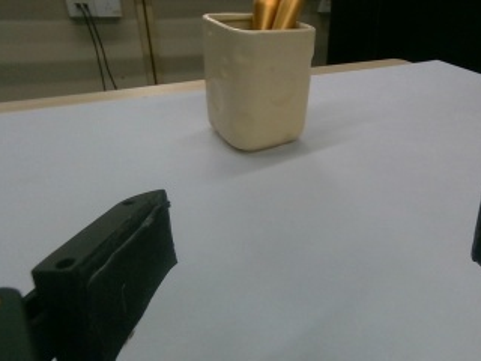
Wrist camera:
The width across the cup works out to 3.7 inches.
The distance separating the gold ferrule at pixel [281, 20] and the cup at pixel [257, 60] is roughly 2.5 inches.
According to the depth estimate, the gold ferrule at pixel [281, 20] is 11.6 inches from the camera.
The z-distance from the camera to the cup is 10.2 inches.
